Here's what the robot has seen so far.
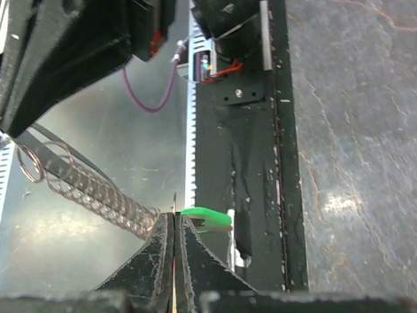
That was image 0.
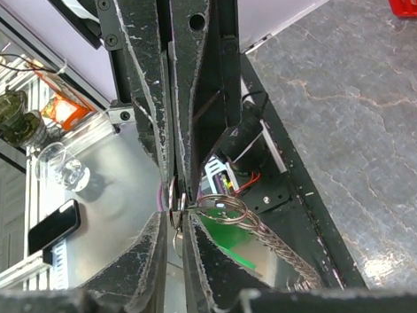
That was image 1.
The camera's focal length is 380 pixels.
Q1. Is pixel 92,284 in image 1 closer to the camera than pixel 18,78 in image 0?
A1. yep

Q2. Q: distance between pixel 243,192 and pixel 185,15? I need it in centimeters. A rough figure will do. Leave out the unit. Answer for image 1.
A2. 47

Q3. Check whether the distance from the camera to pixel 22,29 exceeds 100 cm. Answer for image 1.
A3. nope

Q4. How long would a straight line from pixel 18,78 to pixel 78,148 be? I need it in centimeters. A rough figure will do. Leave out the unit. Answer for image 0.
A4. 47

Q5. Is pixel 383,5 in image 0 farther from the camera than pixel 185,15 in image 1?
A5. yep

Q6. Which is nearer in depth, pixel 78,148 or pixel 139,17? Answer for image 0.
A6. pixel 139,17

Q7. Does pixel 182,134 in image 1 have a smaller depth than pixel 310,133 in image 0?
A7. yep

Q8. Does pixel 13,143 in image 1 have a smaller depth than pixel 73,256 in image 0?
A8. nope

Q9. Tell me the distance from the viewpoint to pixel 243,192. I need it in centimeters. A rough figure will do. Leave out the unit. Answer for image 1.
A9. 62

